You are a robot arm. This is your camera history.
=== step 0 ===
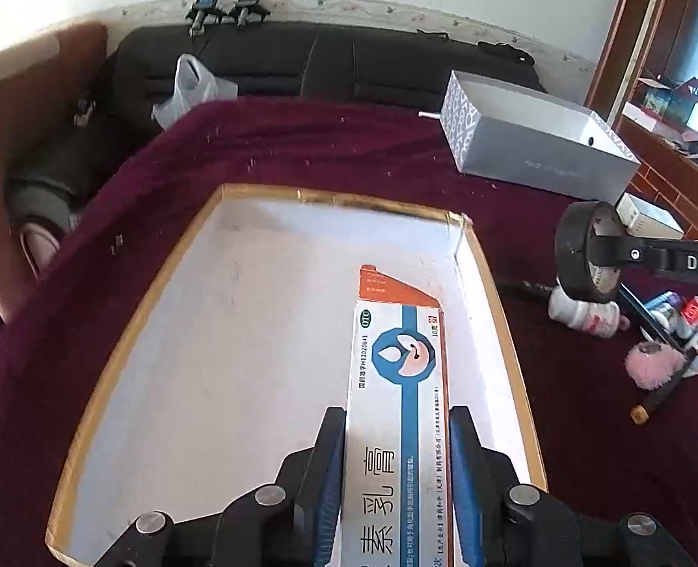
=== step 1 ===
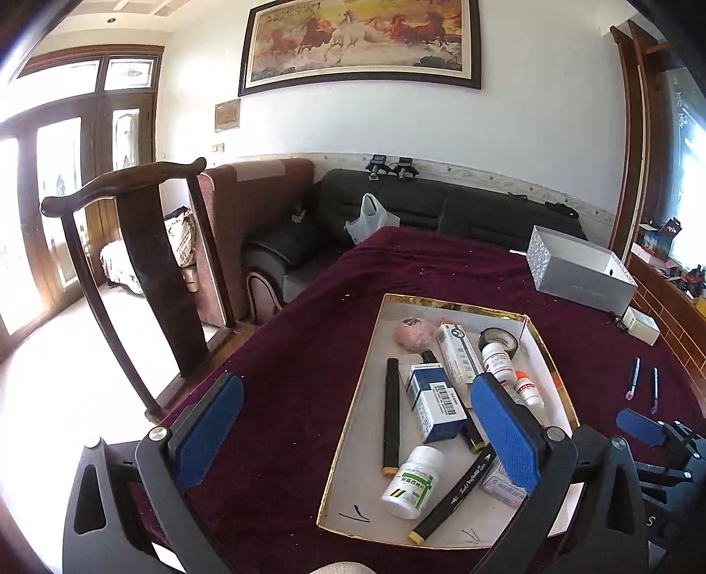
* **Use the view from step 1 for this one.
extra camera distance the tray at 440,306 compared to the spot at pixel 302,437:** 0.15 meters.
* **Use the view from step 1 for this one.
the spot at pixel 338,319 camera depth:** 0.39 meters.
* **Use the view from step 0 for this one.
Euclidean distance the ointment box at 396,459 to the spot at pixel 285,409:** 0.14 meters.
